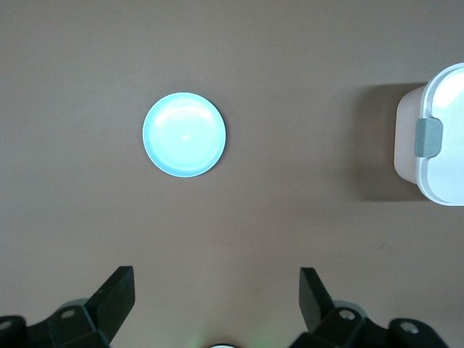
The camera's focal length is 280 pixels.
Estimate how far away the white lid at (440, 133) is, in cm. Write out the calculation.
Actual size ~ 21.8 cm
Edge pixels: (440, 73), (440, 203)
Size in pixels = 203 - 73 = 130 px
Distance = focal length * actual size / size in pixels = 280 * 21.8 / 130 = 47.0 cm
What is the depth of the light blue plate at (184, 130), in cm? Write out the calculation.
Actual size ~ 18.5 cm
Edge pixels: (184, 93), (184, 177)
Size in pixels = 177 - 93 = 84 px
Distance = focal length * actual size / size in pixels = 280 * 18.5 / 84 = 61.7 cm
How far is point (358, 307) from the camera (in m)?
0.684
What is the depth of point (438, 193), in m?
0.480
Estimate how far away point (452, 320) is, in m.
0.678
